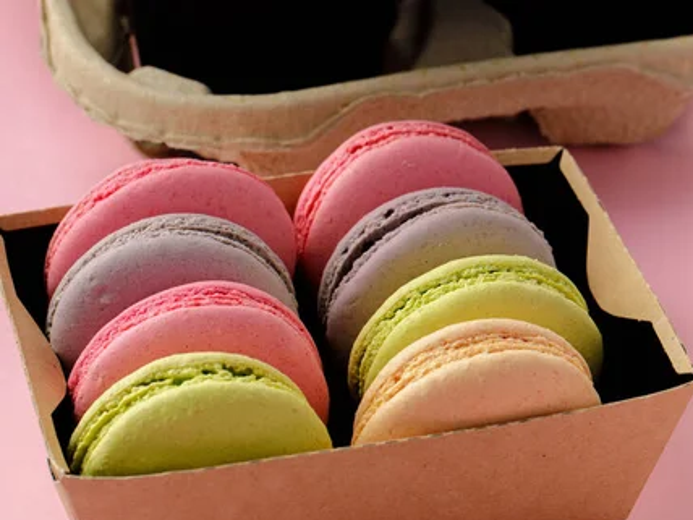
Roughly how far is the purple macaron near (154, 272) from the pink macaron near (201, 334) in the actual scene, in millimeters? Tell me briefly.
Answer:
Around 21 mm, point to point.
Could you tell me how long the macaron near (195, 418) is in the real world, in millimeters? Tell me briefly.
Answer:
Roughly 41 mm at its longest.
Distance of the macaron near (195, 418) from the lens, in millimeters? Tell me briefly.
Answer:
Close to 298 mm.
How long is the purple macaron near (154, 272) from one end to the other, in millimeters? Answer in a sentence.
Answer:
I make the purple macaron near (154, 272) about 42 mm.
